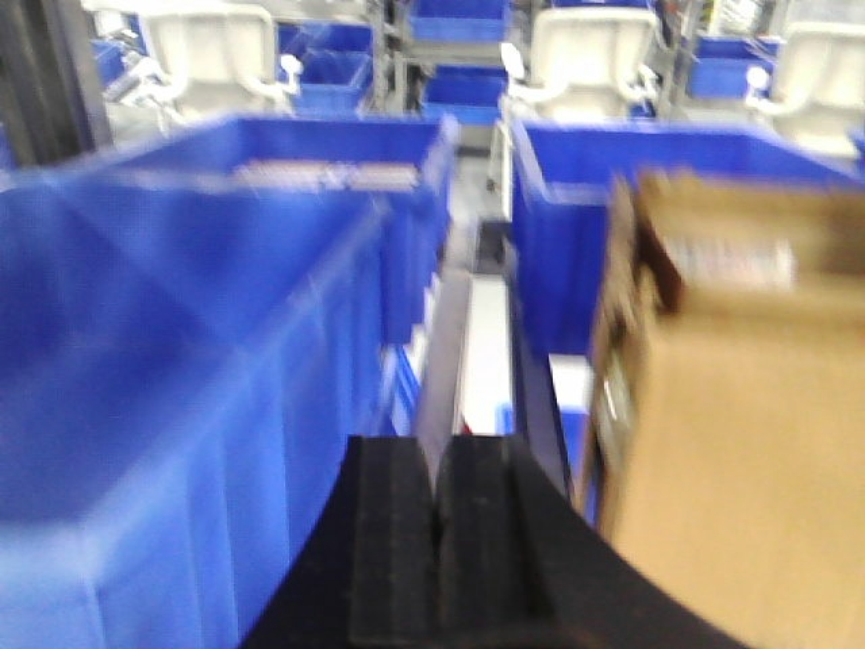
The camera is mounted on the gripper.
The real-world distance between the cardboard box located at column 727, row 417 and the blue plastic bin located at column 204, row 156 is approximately 78.2 cm.
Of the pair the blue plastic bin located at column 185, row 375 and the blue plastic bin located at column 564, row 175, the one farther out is the blue plastic bin located at column 564, row 175.
